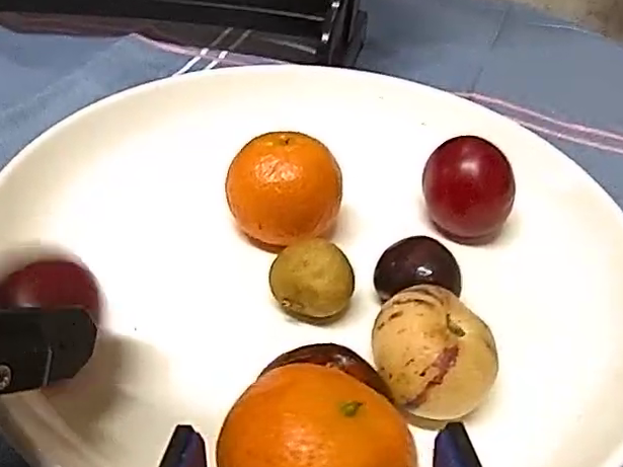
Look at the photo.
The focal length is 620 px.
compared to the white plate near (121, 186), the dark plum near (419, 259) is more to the right in this shot.
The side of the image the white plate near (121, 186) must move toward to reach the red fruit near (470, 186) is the right.
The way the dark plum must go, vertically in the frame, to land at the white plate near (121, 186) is up.
